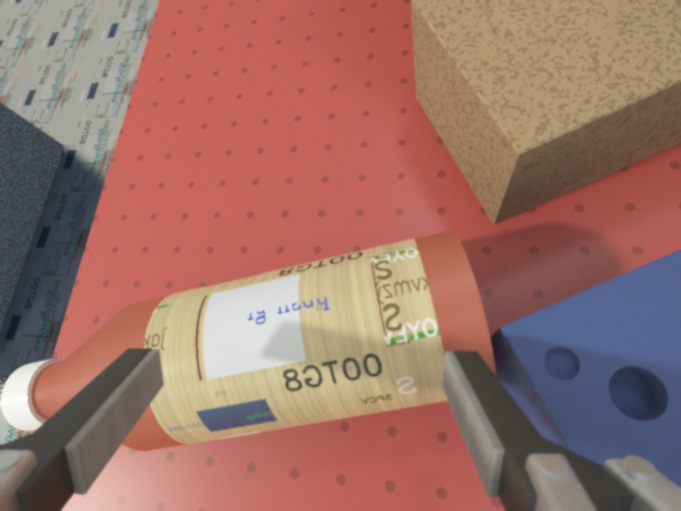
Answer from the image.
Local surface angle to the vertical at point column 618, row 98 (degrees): 90
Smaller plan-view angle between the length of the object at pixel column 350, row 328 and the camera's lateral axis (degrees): 9
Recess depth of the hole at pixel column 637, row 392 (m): 0.009
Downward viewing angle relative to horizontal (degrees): 67
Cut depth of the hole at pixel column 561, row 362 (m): 0.003
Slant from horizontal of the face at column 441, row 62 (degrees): 90
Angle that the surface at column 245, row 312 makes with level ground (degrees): 17
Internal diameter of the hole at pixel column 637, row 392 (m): 0.015
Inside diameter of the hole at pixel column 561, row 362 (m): 0.010
